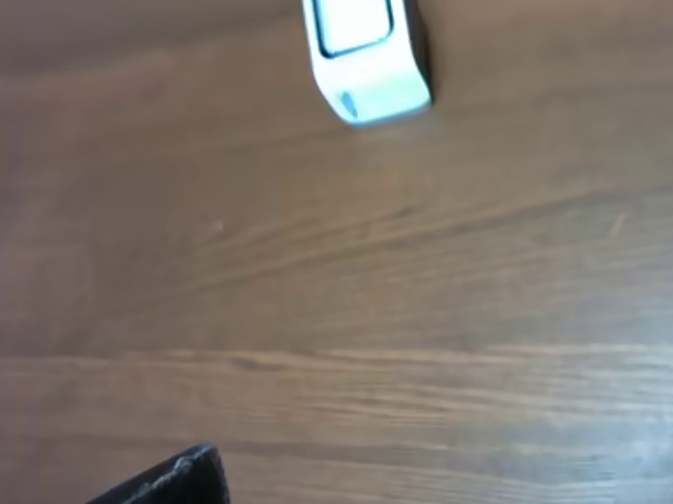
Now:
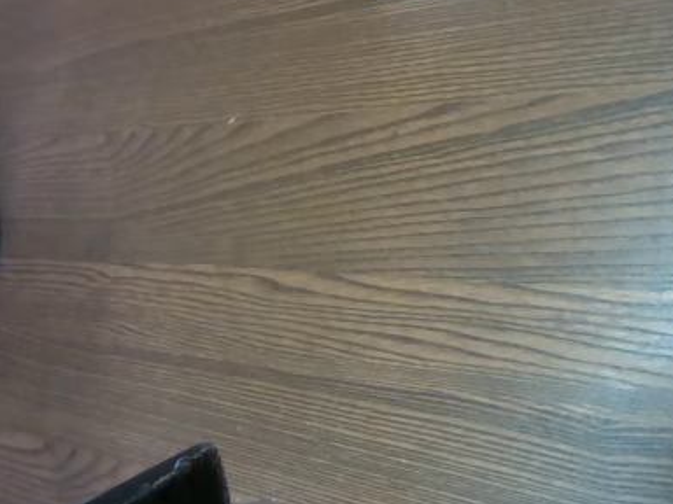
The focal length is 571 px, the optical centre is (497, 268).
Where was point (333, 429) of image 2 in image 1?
[302, 492]
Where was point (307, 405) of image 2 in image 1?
[277, 471]
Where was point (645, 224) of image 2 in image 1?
[572, 293]
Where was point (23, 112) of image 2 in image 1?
[7, 225]
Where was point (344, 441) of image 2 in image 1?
[312, 502]
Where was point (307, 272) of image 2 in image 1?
[283, 350]
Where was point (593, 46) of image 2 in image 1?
[525, 163]
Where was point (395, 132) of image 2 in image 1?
[366, 231]
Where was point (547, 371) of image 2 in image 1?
[498, 418]
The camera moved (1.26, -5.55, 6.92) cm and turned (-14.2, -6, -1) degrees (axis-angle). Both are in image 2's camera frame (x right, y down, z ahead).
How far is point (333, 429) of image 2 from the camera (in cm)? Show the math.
In image 1: (302, 492)
Lens distortion: small
With the camera's turn undone = (302, 492) rotated by (14.2, 6, 1) degrees = (374, 334)
Shift in y = 334 - 429 = -95 px
Pixels from centre = 334 - 268 = 66 px
Depth = (focal length × move down - pixels from centre × move ahead) / shift = (571 × (-5.55) - 66 × 6.92) / (-95) = (-3169.05 - 456.72) / (-95) = -3625.77 / (-95) = 38.2 cm
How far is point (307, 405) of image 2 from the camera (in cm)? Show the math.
In image 1: (277, 471)
Lens distortion: small
With the camera's turn undone = (277, 471) rotated by (14.2, 6, 1) degrees = (351, 315)
Shift in y = 315 - 405 = -90 px
Pixels from centre = 315 - 268 = 47 px
Depth = (focal length × move down - pixels from centre × move ahead) / shift = (571 × (-5.55) - 47 × 6.92) / (-90) = (-3169.05 - 325.24) / (-90) = -3494.29 / (-90) = 38.8 cm
